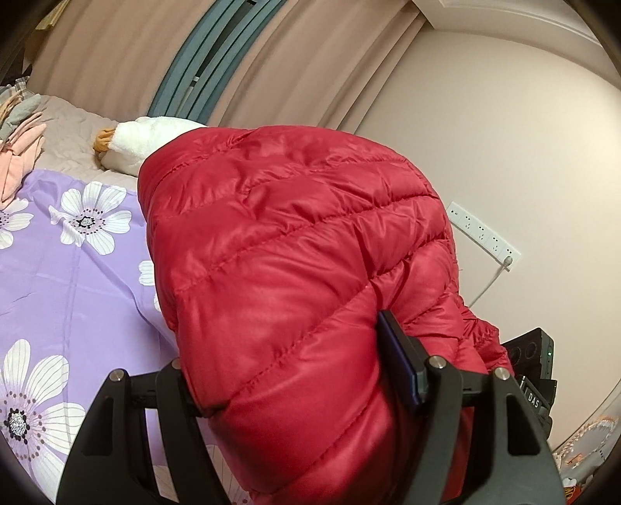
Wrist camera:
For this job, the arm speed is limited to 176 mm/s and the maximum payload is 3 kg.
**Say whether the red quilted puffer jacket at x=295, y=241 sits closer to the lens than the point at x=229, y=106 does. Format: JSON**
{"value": true}

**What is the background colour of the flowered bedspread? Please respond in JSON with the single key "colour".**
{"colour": "purple"}

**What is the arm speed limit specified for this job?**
176 mm/s

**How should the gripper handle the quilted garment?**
Grip gently to avoid tearing the fabric.

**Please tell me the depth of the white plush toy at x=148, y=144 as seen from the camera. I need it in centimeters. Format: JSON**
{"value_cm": 42.1}

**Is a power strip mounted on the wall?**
Yes, it is.

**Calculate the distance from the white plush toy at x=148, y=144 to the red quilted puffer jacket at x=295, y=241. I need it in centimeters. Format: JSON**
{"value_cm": 56.2}

